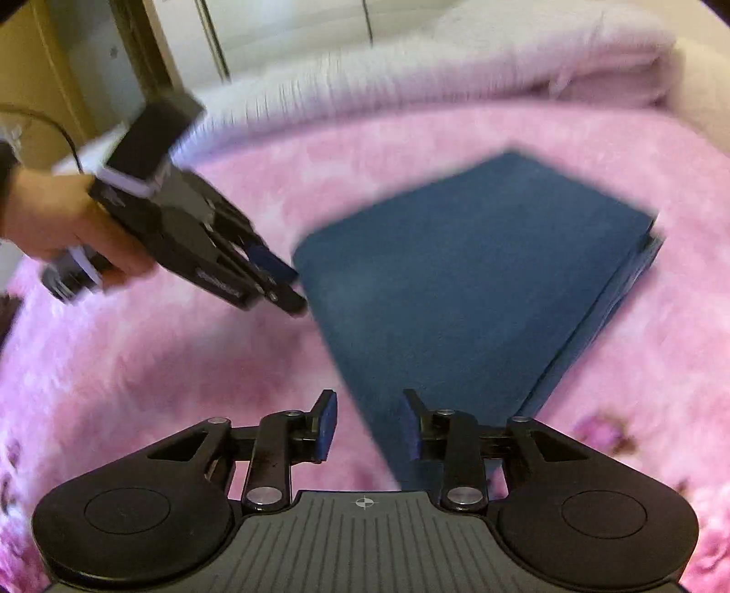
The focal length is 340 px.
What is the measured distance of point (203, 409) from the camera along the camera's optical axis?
24.5 cm

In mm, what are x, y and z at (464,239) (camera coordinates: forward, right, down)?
(271, 92, -72)

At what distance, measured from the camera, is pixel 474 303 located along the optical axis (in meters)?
0.231

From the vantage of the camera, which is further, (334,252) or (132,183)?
(334,252)

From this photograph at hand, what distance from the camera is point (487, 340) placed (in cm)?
21.2

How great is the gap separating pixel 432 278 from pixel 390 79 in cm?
49.6

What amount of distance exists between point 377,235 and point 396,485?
210mm

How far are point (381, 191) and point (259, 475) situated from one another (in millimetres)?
376

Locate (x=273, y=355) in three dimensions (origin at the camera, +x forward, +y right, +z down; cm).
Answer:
(26.7, -6.7, 2.5)

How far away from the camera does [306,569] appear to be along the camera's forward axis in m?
0.041

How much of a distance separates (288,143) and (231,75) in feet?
4.702

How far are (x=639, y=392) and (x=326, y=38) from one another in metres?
1.954

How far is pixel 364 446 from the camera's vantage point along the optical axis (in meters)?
0.210

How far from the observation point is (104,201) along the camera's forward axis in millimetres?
153

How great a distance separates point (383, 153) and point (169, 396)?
1.380ft

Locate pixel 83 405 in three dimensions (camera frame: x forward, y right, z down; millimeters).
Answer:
(268, -292, 87)

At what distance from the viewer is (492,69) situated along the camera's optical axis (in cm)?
48.5

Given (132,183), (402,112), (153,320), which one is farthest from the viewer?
(402,112)

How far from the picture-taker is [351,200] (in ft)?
1.263

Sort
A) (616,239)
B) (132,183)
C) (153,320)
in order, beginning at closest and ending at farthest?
(132,183) < (616,239) < (153,320)

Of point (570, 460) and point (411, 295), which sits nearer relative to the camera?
point (570, 460)

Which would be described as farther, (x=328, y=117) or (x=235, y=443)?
(x=328, y=117)

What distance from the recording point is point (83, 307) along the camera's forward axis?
0.369 meters
